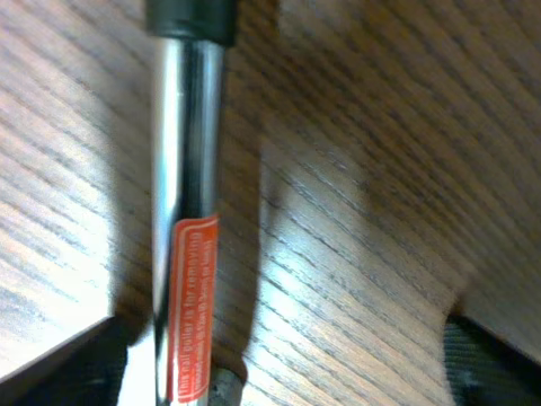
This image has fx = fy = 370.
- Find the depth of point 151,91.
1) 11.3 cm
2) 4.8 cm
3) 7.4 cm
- 3)
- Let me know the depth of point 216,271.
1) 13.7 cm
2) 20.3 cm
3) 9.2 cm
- 3)
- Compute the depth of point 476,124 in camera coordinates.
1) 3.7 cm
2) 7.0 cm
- 2)
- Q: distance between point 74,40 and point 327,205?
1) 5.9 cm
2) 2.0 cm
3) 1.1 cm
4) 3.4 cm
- 1)
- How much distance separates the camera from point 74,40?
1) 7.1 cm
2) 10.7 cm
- 1)
